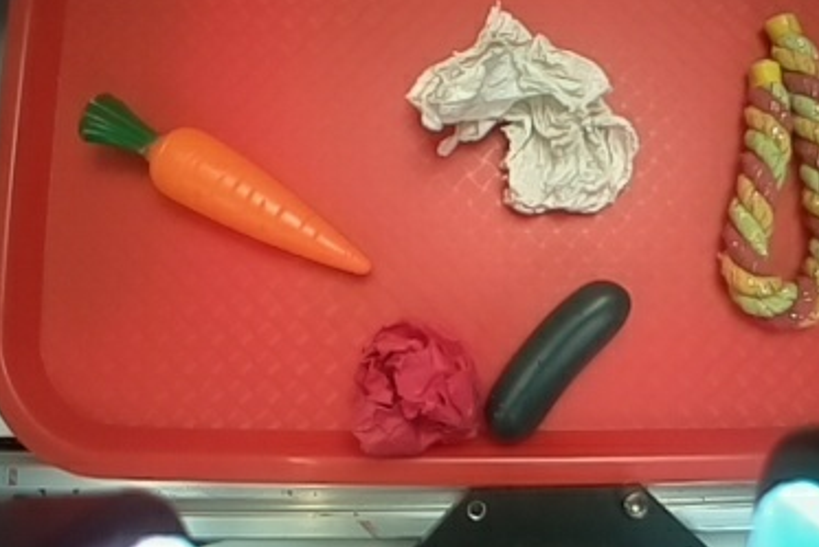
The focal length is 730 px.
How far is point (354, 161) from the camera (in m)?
0.30
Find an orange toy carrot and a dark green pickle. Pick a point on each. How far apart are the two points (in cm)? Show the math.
Orange toy carrot: pixel (244, 187), depth ≈ 27.5 cm
Dark green pickle: pixel (561, 356), depth ≈ 26.6 cm
Difference across the image ≈ 13.5 cm
Depth difference = 27.5 − 26.6 = 0.9 cm
Total distance = √(difference across the image² + depth difference²) = √(13.5² + 0.9²) = 13.5 cm
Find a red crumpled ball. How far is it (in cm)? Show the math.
Location: (413, 387)
Opposite edges: (416, 324), (416, 453)
Size in the image = 453 − 324 = 129 px
Physical size ≈ 4.6 cm
Distance from the camera = focal length × physical size ÷ size in the image = 730 × 4.6 ÷ 129 = 26.0 cm
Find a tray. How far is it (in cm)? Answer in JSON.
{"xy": [484, 464], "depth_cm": 26.3}
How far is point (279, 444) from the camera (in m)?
0.27
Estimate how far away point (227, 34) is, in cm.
30.7
